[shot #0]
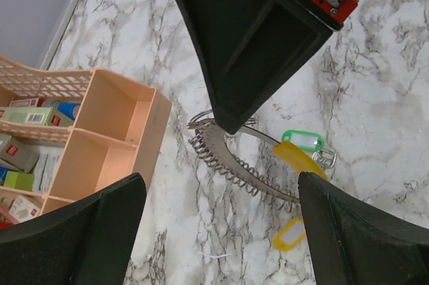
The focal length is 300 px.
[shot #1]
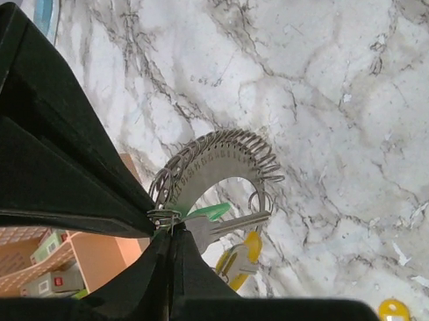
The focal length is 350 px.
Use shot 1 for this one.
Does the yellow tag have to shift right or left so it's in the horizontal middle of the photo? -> Left.
